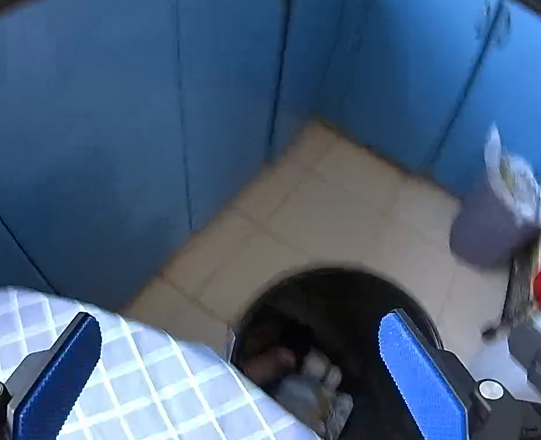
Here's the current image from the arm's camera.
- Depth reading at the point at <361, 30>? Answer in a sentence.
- In camera coordinates, the point at <361, 30> has a depth of 1003 millimetres.
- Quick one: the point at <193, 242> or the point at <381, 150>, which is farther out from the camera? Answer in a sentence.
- Seen from the camera, of the point at <381, 150> and the point at <193, 242> the further one is the point at <381, 150>.
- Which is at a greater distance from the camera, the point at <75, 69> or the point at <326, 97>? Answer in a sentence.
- Of the two, the point at <75, 69> and the point at <326, 97>, the farther is the point at <326, 97>.
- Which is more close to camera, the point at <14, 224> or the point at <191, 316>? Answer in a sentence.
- Comparing the point at <14, 224> with the point at <191, 316>, the nearer to the camera is the point at <14, 224>.
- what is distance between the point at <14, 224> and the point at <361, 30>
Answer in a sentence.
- The distance from the point at <14, 224> to the point at <361, 30> is 1072 millimetres.
